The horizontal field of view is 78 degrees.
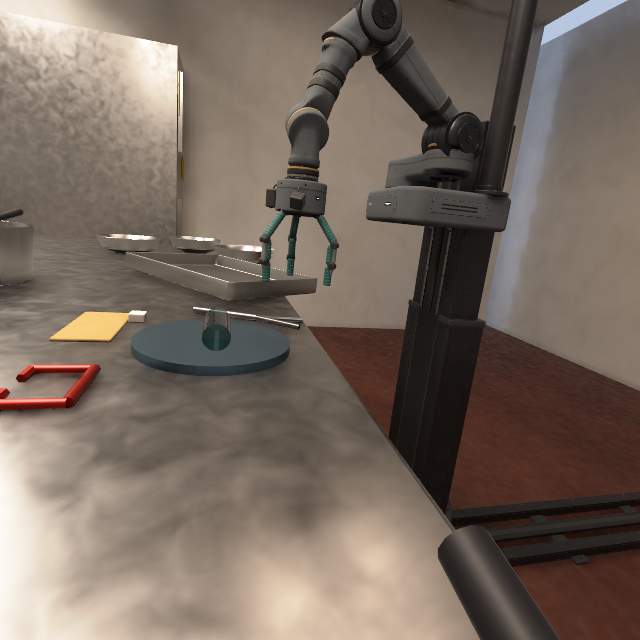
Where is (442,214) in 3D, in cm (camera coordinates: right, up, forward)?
(27.3, 23.5, 87.6)

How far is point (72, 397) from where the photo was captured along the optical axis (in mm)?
434

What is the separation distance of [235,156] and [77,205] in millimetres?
1379

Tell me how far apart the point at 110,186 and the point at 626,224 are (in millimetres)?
4215

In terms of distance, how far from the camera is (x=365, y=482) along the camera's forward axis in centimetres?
35.9

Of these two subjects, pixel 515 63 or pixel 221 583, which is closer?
pixel 221 583

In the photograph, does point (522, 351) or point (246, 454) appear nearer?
point (246, 454)

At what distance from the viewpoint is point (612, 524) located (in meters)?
1.573

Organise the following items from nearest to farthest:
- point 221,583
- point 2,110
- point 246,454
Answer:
point 221,583, point 246,454, point 2,110

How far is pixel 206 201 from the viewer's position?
3616 millimetres

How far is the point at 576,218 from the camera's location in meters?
3.835

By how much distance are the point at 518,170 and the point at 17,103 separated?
481.3 cm

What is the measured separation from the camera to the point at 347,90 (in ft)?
11.975

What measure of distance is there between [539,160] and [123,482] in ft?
16.745

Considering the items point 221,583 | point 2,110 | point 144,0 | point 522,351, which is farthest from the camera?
point 522,351

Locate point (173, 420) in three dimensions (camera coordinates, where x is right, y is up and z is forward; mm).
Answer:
(-161, -110, 431)

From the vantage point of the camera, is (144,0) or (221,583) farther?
(144,0)

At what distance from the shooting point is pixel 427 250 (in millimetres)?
1174

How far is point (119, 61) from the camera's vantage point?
9.045 ft

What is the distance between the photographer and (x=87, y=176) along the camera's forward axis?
113.83 inches

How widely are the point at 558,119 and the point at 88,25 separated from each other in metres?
4.419

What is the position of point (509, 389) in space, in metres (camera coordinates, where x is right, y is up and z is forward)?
(1.428, -0.524, 2.960)

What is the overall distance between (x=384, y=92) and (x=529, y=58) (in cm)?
159.7
